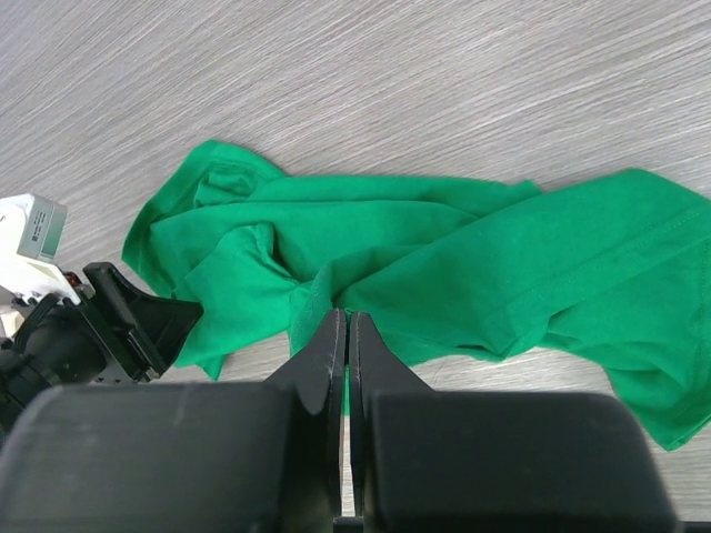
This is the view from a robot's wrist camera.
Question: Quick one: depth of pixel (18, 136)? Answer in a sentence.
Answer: Looking through the camera, pixel (18, 136) is about 53.1 cm away.

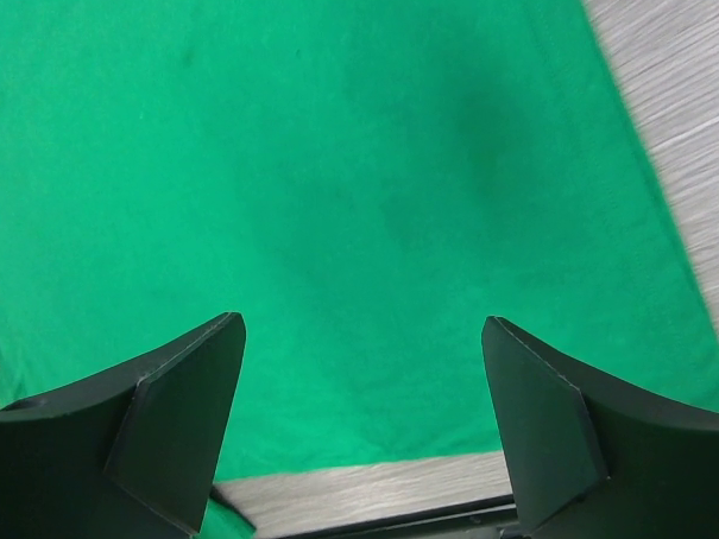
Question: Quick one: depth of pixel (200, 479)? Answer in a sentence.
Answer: Looking through the camera, pixel (200, 479) is about 11.3 cm away.

